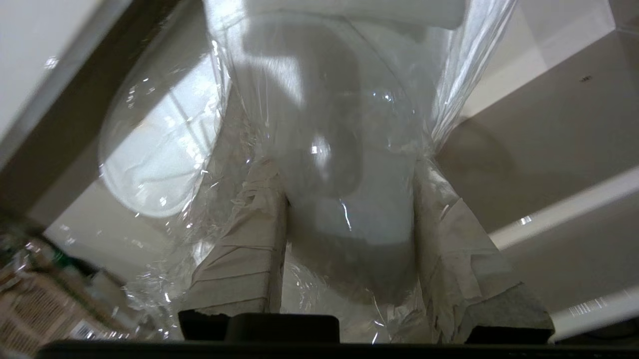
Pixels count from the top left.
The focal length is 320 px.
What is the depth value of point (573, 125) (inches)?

~9.1 inches

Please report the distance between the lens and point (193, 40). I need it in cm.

~24.9 centimeters

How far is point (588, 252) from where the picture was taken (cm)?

~17.6 centimeters

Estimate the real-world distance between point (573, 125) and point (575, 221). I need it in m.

~0.079 meters

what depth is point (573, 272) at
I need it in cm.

~17.5 centimeters

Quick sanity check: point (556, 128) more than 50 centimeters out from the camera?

no

